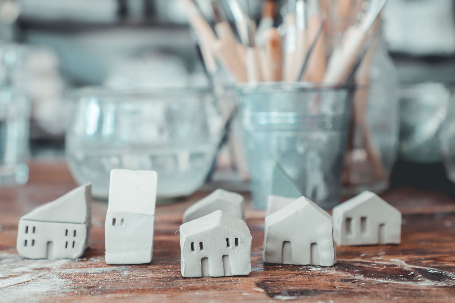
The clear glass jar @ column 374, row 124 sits 57.8 centimeters from the camera.
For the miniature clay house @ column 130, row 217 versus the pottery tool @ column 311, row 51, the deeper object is the pottery tool.
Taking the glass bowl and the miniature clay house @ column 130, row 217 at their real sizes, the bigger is the glass bowl.
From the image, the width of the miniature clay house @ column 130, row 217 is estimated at 3.2 centimeters.
